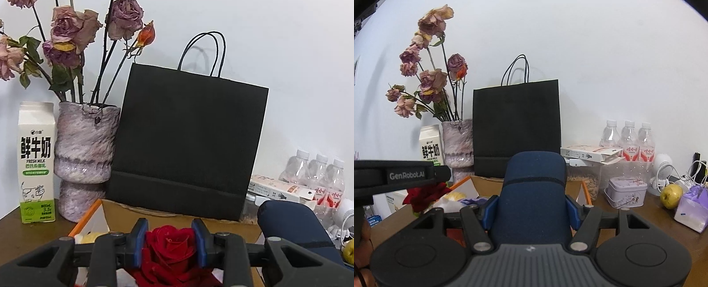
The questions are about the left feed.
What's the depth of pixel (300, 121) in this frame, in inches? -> about 20.6 inches
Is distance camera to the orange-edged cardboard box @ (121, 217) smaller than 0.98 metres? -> yep
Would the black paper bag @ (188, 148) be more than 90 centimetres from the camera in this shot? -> nope
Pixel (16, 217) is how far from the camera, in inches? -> about 15.3 inches
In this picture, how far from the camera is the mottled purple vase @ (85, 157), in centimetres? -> about 40.5 centimetres
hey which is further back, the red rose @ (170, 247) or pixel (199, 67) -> pixel (199, 67)
